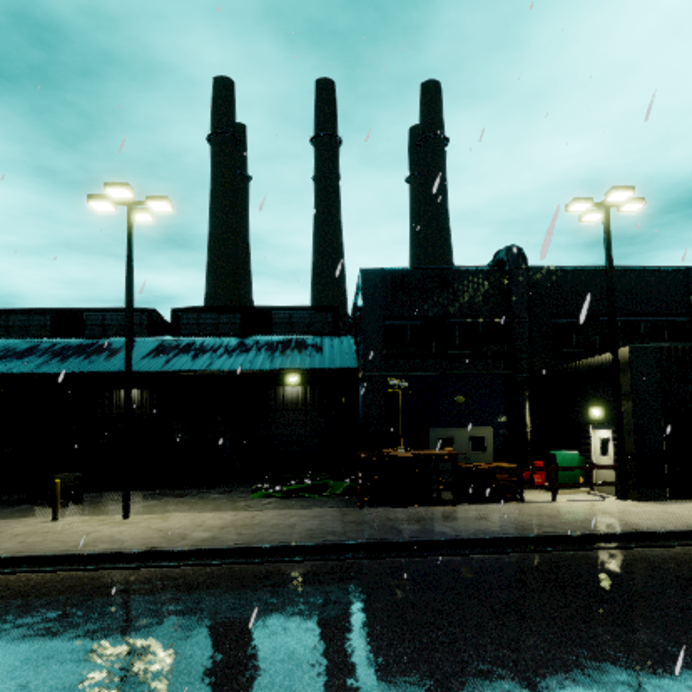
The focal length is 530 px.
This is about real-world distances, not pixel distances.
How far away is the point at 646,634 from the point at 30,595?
9.94 m

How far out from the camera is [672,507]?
15132 millimetres

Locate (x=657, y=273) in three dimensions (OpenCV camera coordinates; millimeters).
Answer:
(15323, -3439, 26035)

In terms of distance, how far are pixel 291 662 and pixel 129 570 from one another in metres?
6.01

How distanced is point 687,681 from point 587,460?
1555cm

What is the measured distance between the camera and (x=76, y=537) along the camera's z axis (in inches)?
522

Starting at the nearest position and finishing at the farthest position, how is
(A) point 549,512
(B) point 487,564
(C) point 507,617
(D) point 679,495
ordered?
(C) point 507,617 < (B) point 487,564 < (A) point 549,512 < (D) point 679,495

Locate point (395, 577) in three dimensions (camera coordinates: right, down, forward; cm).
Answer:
(94, 440, 977)

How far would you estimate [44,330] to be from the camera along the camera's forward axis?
115 ft

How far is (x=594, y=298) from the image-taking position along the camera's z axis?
25725 millimetres

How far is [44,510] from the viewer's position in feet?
63.0

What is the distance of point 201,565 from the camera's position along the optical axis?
11.0m

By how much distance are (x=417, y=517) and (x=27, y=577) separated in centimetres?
932

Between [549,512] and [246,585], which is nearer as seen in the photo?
[246,585]

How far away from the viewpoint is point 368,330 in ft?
81.7

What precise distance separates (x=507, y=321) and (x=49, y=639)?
22301 mm

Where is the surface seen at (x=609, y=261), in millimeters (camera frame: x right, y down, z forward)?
(8705, -2695, 17582)

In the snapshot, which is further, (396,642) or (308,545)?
(308,545)

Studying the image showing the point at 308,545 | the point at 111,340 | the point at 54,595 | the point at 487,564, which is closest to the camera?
the point at 54,595

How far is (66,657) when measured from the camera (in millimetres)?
6675

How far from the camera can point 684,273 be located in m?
26.1

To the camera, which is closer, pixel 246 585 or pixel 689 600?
pixel 689 600

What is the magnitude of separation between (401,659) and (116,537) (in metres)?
9.39
